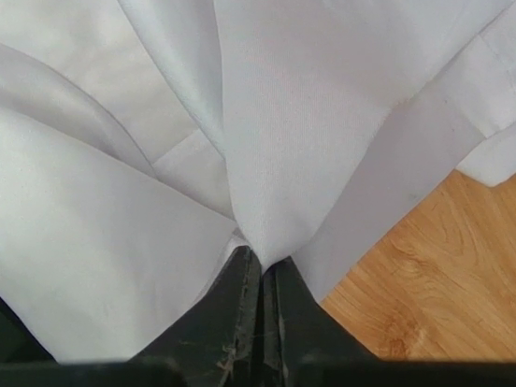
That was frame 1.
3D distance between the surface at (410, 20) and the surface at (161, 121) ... 130mm
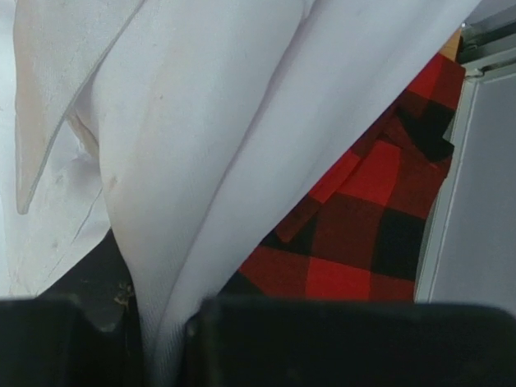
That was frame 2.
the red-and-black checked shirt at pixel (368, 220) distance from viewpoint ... 316mm
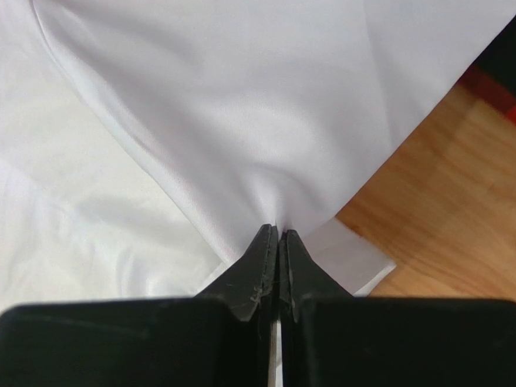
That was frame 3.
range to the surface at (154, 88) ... 246mm
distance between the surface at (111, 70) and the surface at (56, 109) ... 72mm
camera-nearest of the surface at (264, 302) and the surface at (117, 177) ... the surface at (264, 302)
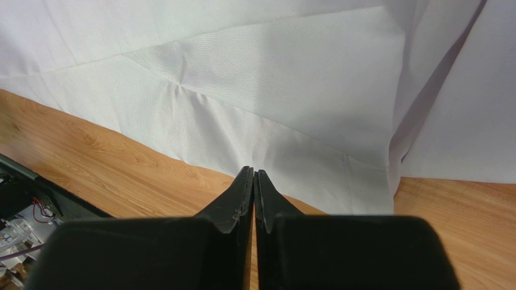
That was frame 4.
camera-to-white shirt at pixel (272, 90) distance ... 135mm
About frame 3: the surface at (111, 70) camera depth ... 254mm
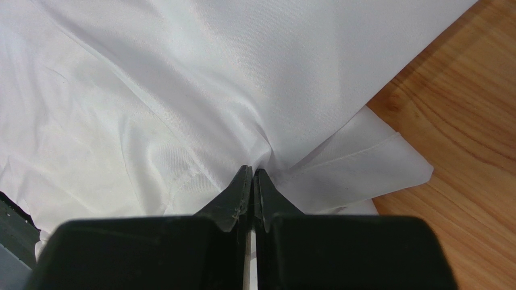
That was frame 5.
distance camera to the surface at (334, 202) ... 157mm
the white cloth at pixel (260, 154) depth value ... 156mm
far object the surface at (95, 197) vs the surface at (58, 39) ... the surface at (95, 197)
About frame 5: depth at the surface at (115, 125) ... 201mm
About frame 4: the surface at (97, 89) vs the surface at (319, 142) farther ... the surface at (97, 89)
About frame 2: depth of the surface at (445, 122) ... 337mm
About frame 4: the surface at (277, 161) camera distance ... 162mm
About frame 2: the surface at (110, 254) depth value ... 101mm
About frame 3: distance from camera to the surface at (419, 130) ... 215mm
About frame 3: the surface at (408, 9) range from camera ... 187mm
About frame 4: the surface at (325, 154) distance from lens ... 144mm
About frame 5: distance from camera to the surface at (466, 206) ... 134mm
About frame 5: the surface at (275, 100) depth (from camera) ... 144mm
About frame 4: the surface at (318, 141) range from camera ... 141mm
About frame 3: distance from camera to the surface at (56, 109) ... 295mm
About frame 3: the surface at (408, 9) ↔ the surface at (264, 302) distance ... 175mm
